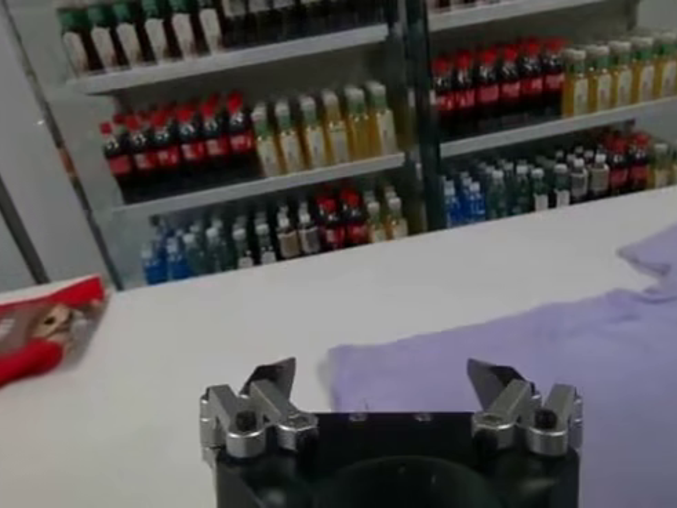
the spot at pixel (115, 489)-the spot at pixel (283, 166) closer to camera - The spot at pixel (115, 489).
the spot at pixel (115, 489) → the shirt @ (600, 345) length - 0.40 meters.
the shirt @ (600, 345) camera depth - 0.37 meters.
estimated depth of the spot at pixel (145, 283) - 1.49 meters.
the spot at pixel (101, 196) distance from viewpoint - 1.33 meters.
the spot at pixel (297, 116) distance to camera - 1.36 meters.
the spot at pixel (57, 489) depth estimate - 0.34 meters.
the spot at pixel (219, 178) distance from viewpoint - 1.36 meters.
